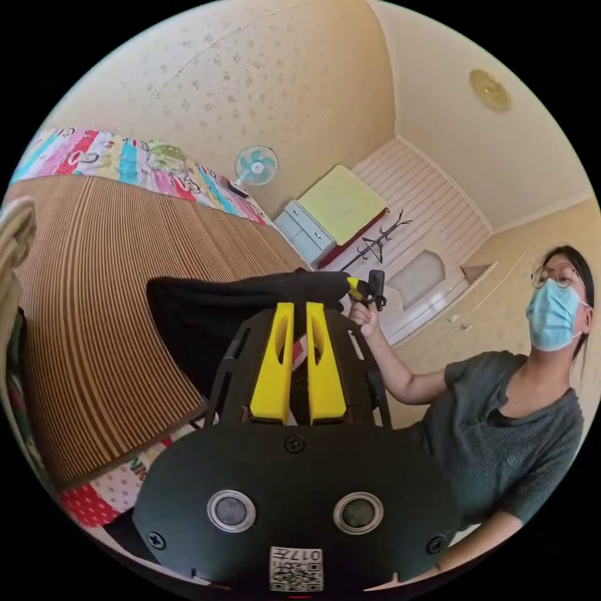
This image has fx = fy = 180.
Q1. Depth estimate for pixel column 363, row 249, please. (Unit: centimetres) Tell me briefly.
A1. The camera is separated from pixel column 363, row 249 by 322 cm.

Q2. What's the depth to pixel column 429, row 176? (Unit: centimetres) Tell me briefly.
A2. Pixel column 429, row 176 lies at roughly 244 cm from the camera.

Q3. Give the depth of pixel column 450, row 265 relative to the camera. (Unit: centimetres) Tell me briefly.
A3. The depth of pixel column 450, row 265 is 277 cm.

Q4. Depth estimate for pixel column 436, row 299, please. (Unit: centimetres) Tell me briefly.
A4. Pixel column 436, row 299 lies at roughly 301 cm from the camera.

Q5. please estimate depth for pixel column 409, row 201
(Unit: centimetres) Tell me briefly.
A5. The estimated depth of pixel column 409, row 201 from the camera is 277 cm.

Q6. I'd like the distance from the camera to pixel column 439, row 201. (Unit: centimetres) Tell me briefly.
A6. The depth of pixel column 439, row 201 is 252 cm.

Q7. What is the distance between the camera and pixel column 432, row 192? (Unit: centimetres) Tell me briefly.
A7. The z-distance from the camera to pixel column 432, row 192 is 253 cm.

